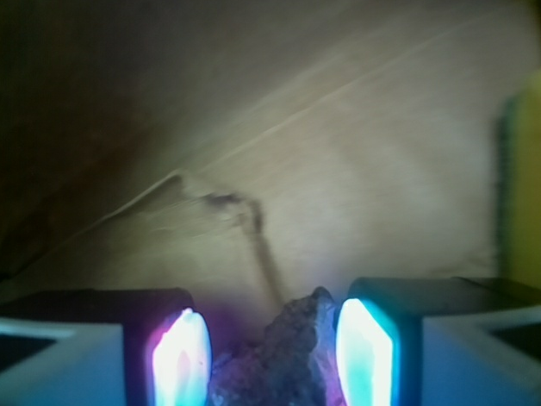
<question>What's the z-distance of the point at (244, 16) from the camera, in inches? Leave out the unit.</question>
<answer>3.2</answer>
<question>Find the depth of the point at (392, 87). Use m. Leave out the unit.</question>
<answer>0.084</answer>
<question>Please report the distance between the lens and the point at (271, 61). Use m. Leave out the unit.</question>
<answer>0.088</answer>
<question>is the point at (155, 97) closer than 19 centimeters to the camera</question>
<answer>Yes.</answer>
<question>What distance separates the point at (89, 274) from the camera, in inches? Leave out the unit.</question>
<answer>3.5</answer>
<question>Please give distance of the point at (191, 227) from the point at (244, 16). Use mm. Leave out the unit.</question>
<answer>64</answer>
